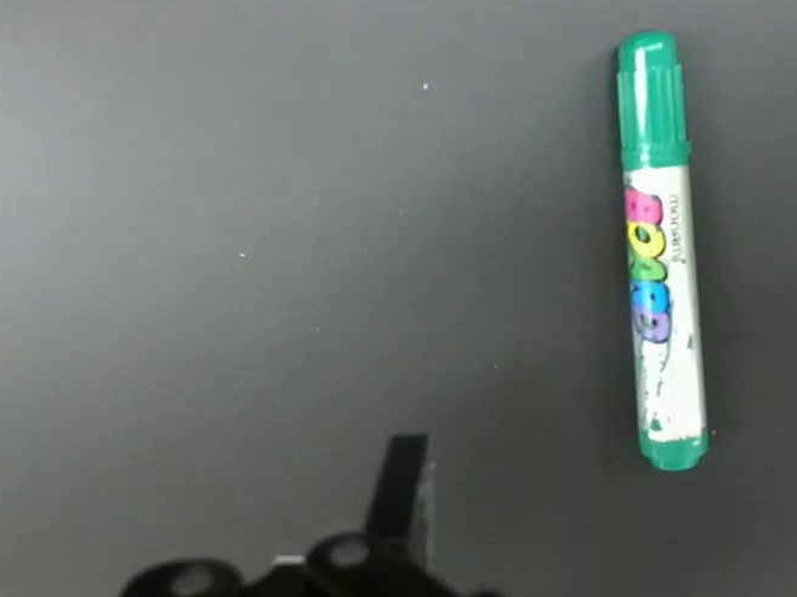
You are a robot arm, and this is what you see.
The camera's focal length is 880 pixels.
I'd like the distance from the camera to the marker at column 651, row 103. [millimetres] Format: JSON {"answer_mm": 225}
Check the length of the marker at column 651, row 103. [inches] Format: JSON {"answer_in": 4.7}
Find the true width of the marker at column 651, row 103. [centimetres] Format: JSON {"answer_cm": 1.7}
